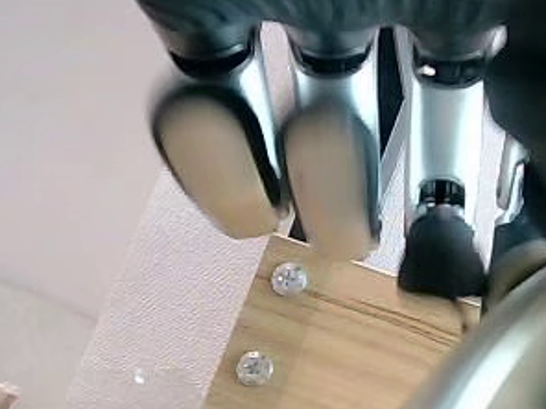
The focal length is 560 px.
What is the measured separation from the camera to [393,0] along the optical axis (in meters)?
0.076

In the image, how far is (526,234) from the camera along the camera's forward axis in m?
0.093

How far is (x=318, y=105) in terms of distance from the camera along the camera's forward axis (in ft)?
0.346

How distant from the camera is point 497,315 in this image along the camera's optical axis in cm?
7.5

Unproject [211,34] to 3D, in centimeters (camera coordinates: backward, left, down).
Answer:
(-9.3, 0.9, -2.5)

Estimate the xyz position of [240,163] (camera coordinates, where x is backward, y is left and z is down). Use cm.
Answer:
(-11.0, 0.6, -0.7)

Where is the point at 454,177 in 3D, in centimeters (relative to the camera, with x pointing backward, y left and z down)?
(-13.2, -4.4, -0.7)

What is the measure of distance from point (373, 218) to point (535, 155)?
59mm

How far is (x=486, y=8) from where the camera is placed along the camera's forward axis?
7.0 cm

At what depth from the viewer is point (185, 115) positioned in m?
0.105

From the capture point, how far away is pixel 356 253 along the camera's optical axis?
4.97 inches

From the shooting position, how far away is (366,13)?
79mm

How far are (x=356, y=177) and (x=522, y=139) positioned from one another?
51 millimetres

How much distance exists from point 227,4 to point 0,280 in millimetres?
873

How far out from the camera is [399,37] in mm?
184
